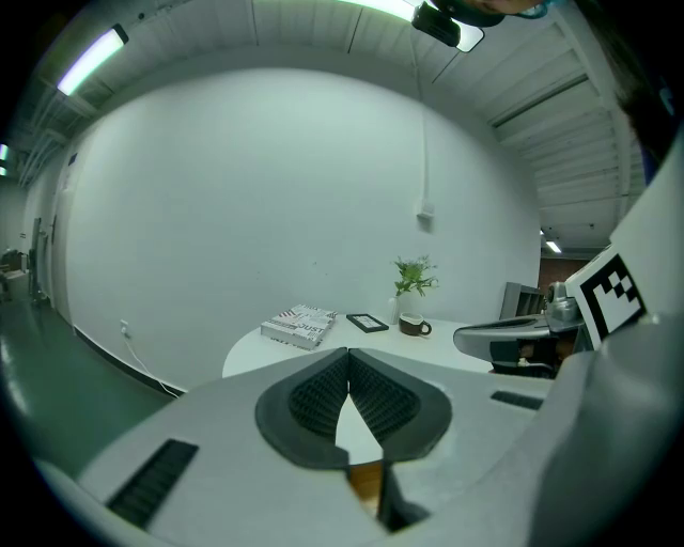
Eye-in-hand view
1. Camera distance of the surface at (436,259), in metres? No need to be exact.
I'd estimate 0.83 metres.
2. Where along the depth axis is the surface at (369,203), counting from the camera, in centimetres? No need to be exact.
Somewhere near 74 centimetres.
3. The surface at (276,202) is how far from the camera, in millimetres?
The surface at (276,202) sits about 649 millimetres away.
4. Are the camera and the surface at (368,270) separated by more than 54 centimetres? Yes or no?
yes
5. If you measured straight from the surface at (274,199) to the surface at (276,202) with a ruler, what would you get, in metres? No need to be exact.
The distance is about 0.02 metres.
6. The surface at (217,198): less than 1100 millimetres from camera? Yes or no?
yes
